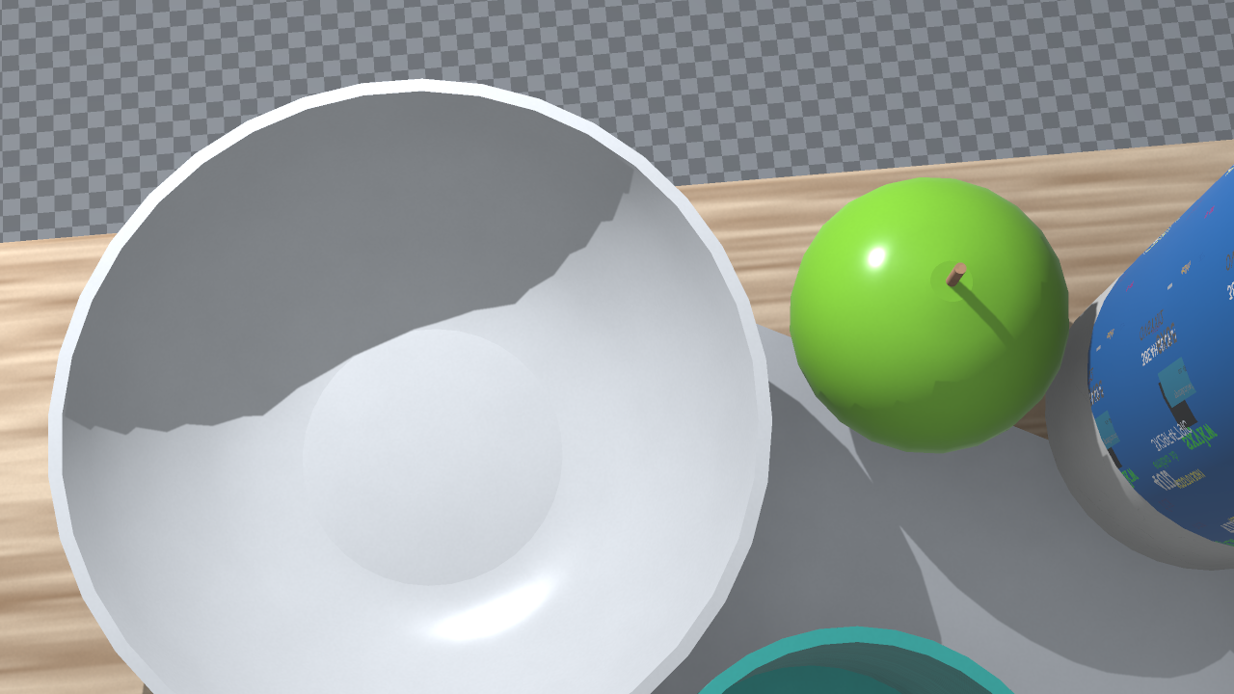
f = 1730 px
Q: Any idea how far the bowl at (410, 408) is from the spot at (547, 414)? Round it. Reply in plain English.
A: The distance is about 3 cm.
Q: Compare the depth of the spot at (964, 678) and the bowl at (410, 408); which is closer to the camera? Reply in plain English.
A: The spot at (964, 678) is nearer.
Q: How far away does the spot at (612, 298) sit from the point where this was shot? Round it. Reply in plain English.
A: I'd estimate 42 cm.
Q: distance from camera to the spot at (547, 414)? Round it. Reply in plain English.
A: Looks like 42 cm.
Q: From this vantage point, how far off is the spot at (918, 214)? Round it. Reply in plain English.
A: 38 cm.
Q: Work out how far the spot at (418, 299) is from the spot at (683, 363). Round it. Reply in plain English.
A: 7 cm
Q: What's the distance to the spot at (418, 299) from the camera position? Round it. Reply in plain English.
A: Close to 43 cm.
